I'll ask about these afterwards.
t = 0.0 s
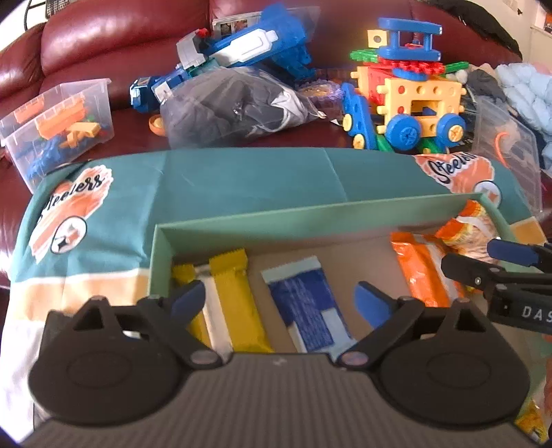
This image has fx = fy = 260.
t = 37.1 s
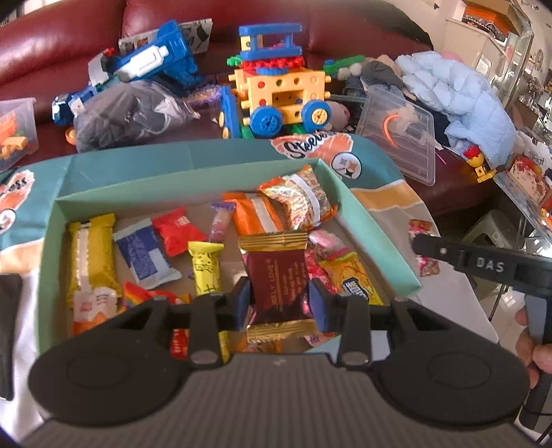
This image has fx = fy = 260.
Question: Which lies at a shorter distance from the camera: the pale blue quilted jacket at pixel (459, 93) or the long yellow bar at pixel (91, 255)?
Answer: Going with the long yellow bar.

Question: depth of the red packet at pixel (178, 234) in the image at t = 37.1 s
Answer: The depth is 10.6 inches.

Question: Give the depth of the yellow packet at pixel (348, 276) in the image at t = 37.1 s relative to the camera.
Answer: It's 10.9 inches away.

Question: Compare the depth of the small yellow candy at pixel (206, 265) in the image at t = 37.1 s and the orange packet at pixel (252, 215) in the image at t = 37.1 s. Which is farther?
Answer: The more distant is the orange packet.

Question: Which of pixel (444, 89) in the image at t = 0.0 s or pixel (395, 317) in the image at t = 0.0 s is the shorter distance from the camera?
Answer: Pixel (395, 317) in the image at t = 0.0 s.

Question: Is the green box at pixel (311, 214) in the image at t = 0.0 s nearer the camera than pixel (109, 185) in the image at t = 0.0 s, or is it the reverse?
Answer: The green box at pixel (311, 214) in the image at t = 0.0 s is in front.

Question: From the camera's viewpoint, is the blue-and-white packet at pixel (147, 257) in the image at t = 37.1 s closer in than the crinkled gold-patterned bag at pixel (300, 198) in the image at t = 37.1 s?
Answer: yes

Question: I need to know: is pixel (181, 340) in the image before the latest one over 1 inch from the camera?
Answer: yes

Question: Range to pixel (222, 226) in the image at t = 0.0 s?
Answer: Pixel (222, 226) in the image at t = 0.0 s sits about 8.0 inches away.

